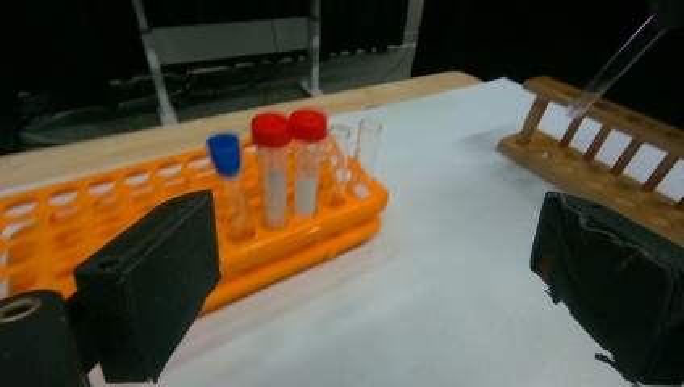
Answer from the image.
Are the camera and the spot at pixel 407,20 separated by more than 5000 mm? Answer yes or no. no
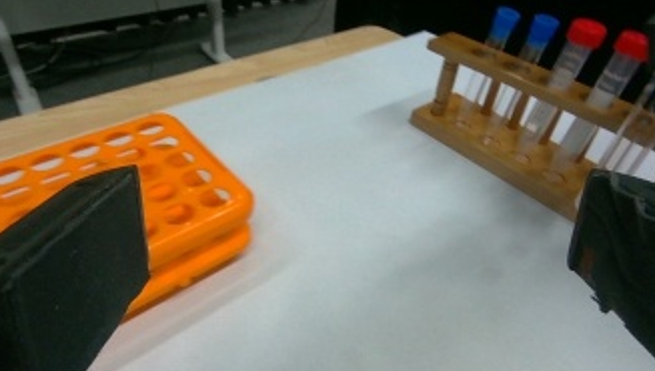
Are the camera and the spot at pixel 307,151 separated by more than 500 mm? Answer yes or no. no
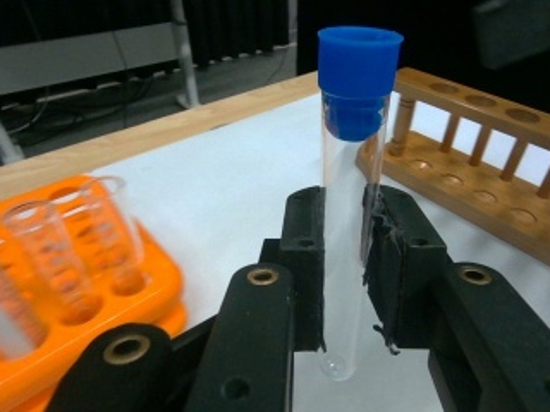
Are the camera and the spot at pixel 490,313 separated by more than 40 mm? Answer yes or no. yes
